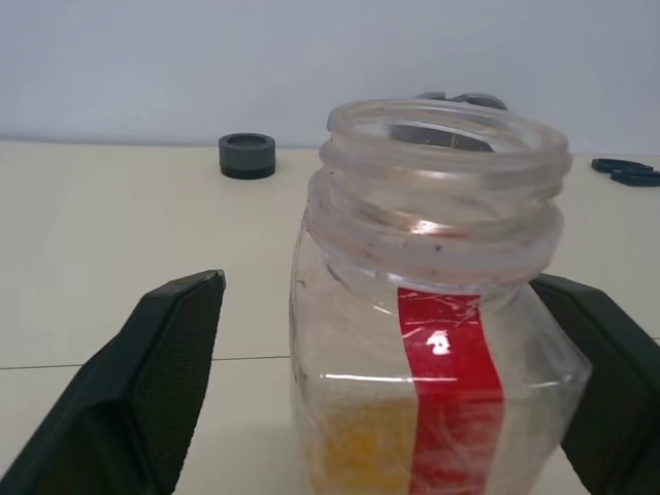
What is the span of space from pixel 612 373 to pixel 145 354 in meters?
0.07

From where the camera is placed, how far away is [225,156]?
17.59 inches

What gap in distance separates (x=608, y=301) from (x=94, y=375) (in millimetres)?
88

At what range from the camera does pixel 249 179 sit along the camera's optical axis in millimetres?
452

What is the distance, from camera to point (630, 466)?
6.5cm

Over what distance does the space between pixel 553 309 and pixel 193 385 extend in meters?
0.07

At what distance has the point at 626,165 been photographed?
540 mm

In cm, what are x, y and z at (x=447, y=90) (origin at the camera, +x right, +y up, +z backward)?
(16.0, 21.9, -55.2)

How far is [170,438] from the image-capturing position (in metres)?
0.07

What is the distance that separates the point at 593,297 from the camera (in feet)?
0.25

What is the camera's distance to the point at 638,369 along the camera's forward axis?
6.2 cm

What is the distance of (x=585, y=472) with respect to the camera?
0.233ft

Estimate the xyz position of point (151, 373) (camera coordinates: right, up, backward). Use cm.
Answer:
(-2.8, -1.9, -6.3)

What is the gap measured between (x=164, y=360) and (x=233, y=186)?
0.39m

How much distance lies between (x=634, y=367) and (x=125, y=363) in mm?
78

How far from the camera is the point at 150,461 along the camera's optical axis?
6.3 cm

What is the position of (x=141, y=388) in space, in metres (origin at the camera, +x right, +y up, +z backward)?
(-0.028, -0.020, -0.060)
